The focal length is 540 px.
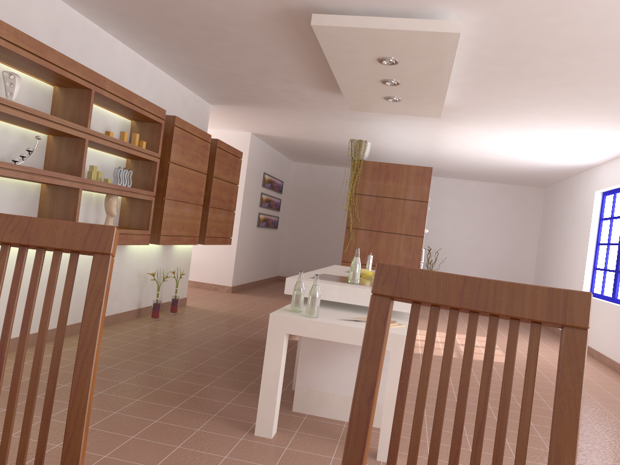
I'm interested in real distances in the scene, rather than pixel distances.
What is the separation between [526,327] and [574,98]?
16.6ft

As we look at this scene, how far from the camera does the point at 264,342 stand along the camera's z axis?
16.7 feet

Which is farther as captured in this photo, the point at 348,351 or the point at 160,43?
the point at 160,43

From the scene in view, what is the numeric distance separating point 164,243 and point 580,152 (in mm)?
5124

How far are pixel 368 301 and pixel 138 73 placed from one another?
10.4 ft

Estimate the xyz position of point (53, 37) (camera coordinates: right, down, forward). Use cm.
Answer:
(-180, -137, 377)

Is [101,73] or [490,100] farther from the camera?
[490,100]

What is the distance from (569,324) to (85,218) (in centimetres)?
411

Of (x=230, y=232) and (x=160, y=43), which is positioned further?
(x=230, y=232)

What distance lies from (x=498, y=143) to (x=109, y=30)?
468 cm

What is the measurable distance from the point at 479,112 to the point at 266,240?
5377mm

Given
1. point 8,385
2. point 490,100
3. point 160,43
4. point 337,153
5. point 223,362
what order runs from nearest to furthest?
point 8,385, point 223,362, point 160,43, point 490,100, point 337,153

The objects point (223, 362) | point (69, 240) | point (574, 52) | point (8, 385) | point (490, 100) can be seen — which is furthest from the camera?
point (490, 100)

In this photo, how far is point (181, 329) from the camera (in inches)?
204

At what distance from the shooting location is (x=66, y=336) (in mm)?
4338

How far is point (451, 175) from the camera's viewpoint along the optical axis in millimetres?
10259

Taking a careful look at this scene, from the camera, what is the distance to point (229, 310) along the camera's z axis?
664cm

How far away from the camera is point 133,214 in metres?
4.74

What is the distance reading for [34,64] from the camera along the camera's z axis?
3.17 meters

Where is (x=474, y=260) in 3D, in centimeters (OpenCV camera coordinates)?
(323, 55, 1052)

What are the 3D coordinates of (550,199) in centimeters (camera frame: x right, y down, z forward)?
(439, -60, 979)

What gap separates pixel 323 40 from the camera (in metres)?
3.54

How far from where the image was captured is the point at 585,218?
7.64 m
